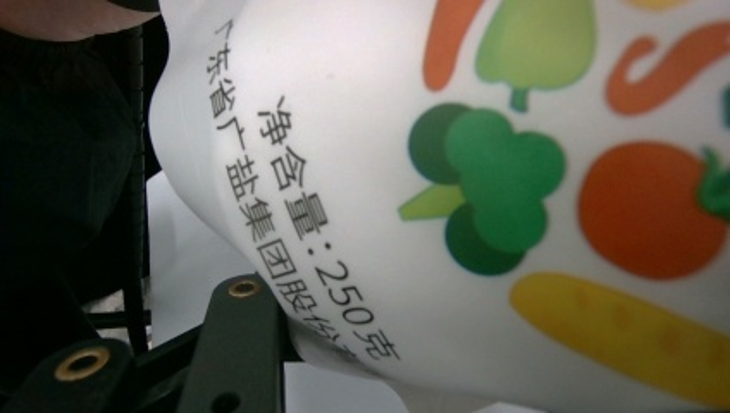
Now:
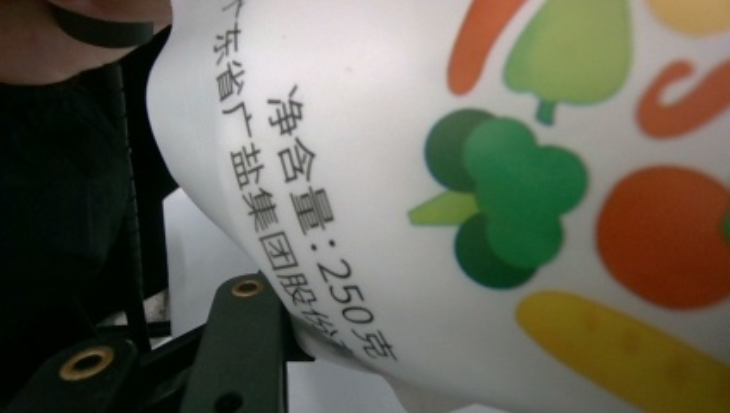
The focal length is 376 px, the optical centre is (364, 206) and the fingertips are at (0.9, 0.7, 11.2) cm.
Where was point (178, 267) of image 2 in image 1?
[165, 247]
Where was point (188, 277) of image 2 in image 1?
[178, 257]
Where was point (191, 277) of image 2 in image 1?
[182, 257]
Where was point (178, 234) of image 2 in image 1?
[169, 212]
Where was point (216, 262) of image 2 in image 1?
[206, 242]
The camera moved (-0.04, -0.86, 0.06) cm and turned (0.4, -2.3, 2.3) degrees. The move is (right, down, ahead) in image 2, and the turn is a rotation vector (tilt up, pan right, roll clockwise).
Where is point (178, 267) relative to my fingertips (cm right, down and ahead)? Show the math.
Match in image 1: (165, 247)
Lens distortion: small
Corrected for the turn = (165, 247) rotated by (-0.4, 2.3, -2.3) degrees = (186, 256)
Shift in y = 256 - 267 = -11 px
Pixels from centre = 256 - 206 = 50 px
Depth = (focal length · move down - pixels from centre · move ahead) / shift = (376 · (-0.86) - 50 · 0.06) / (-11) = (-323.36 - 3) / (-11) = -326.36 / (-11) = 29.7 cm
Right of the camera ≈ -14.8 cm
Down from the camera ≈ 4.9 cm
Offset = (right, down, depth) - fingertips = (-14.8, 4.9, 29.7) - (0.9, 0.7, 11.2) = (-15.7, 4.2, 18.5) cm
Between the fingers? no
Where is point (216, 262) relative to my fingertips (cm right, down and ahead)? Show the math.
Match in image 1: (206, 242)
Lens distortion: small
Corrected for the turn = (206, 242) rotated by (-0.4, 2.3, -2.3) degrees = (225, 250)
Shift in y = 250 - 262 = -12 px
Pixels from centre = 250 - 206 = 44 px
Depth = (focal length · move down - pixels from centre · move ahead) / shift = (376 · (-0.86) - 44 · 0.06) / (-12) = (-323.36 - 2.64) / (-12) = -326 / (-12) = 27.2 cm
Right of the camera = (x - centre x) · depth / focal length = (216 - 364) · 27.2 / 376 = -10.7 cm
Down from the camera = (y - centre y) · depth / focal length = (262 - 206) · 27.2 / 376 = 4.1 cm
Offset = (right, down, depth) - fingertips = (-10.7, 4.1, 27.2) - (0.9, 0.7, 11.2) = (-11.6, 3.4, 16.0) cm
Between the fingers? no
